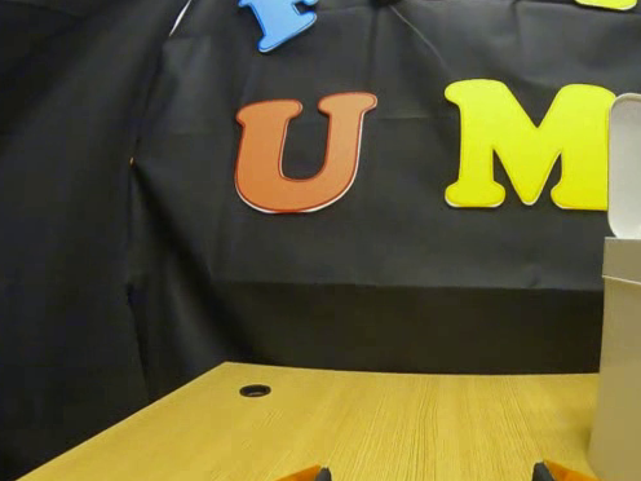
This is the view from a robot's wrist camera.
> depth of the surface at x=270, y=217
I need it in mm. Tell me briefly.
Measured from the camera, the surface at x=270, y=217 is 797 mm away.
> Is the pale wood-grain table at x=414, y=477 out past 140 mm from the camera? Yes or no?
Yes
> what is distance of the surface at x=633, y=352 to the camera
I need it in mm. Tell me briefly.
Looking through the camera, the surface at x=633, y=352 is about 255 mm away.
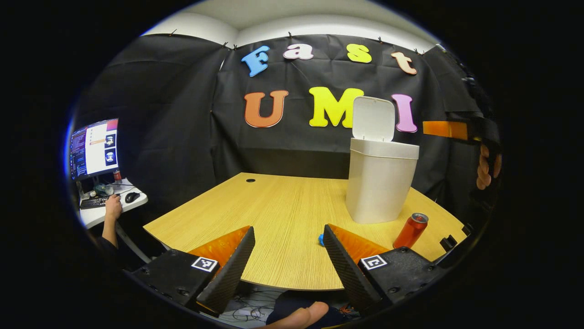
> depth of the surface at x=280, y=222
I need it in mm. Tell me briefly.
Measured from the camera, the surface at x=280, y=222 is 372 mm away.
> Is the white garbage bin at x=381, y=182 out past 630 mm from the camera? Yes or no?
No
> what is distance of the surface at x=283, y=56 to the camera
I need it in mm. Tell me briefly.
Looking through the camera, the surface at x=283, y=56 is about 816 mm away.
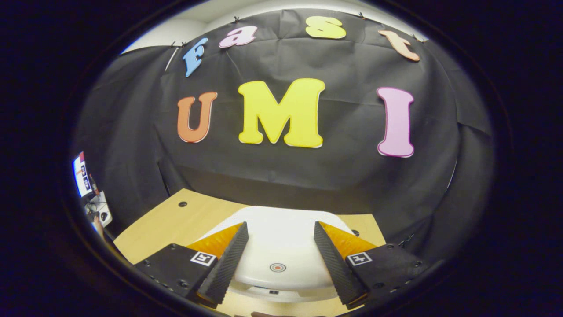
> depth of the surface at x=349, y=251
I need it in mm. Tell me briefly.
Measured from the camera, the surface at x=349, y=251 is 77 mm away.
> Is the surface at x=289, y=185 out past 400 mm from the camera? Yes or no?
Yes
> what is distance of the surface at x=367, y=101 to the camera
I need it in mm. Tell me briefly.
Looking through the camera, the surface at x=367, y=101 is about 407 mm away.
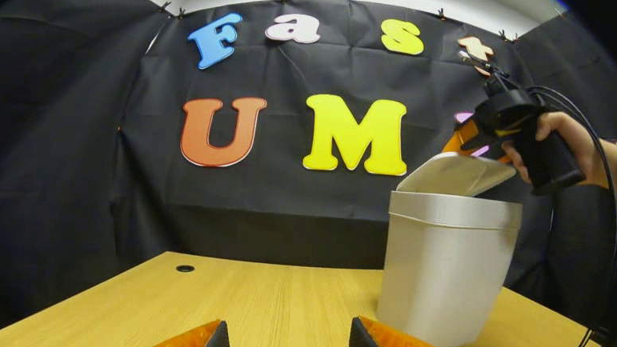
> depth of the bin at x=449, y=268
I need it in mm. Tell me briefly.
Measured from the camera, the bin at x=449, y=268 is 280 mm away.
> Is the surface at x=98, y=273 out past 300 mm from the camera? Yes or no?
Yes
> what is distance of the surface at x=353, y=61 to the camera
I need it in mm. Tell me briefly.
Looking through the camera, the surface at x=353, y=61 is about 865 mm away.
